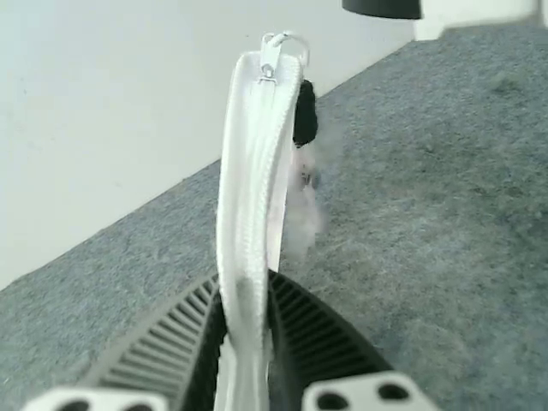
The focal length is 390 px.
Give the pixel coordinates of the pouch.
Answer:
(253,171)

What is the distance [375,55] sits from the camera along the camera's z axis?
0.543 m

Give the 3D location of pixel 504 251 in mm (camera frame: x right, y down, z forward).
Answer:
(149, 27, 250)

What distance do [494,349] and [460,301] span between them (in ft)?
0.107

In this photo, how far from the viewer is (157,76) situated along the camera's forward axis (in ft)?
1.442

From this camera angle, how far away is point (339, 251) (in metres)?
0.290

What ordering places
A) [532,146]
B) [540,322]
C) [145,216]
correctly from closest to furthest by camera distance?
[540,322], [532,146], [145,216]

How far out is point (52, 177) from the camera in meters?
0.442

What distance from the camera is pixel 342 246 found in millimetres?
292

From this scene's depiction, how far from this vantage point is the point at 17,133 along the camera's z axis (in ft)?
1.321

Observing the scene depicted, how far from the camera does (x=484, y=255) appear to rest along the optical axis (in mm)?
253

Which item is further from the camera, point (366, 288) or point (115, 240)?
point (115, 240)

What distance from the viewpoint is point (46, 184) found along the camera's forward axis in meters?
0.443

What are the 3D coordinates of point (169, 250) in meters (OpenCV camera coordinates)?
(-0.096, 0.038, 0.361)

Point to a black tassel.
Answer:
(305,111)

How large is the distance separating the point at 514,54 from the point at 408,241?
254mm

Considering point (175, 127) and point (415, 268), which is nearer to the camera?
point (415, 268)

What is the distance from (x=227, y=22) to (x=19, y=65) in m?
0.218

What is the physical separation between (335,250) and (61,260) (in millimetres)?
293
